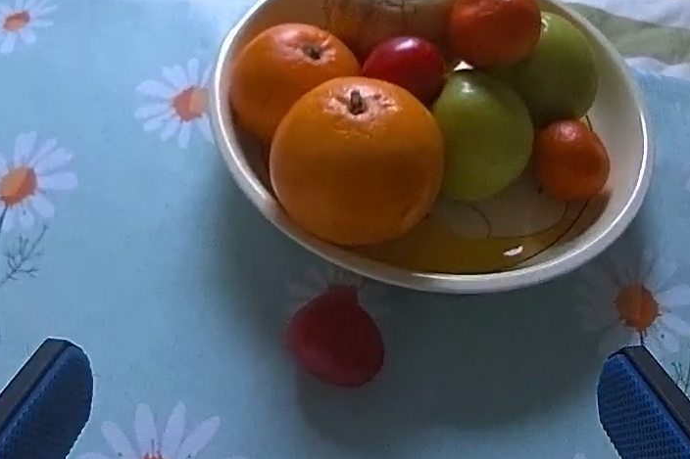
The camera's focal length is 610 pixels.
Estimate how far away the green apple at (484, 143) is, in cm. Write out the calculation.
True size ~ 4.9 cm
Endpoints: (476, 71), (491, 196)
Apparent size = sqrt((491 - 476)**2 + (196 - 71)**2) = 126 px
Distance from the camera = focal length * true size / apparent size = 610 * 4.9 / 126 = 23.7 cm
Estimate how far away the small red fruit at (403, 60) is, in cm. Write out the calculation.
True size ~ 3.0 cm
Endpoints: (374, 47), (443, 80)
Apparent size = sqrt((443 - 374)**2 + (80 - 47)**2) = 76 px
Distance from the camera = focal length * true size / apparent size = 610 * 3.0 / 76 = 24.1 cm
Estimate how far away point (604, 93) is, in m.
0.281
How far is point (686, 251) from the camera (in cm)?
25.4
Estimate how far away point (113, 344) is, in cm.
21.5
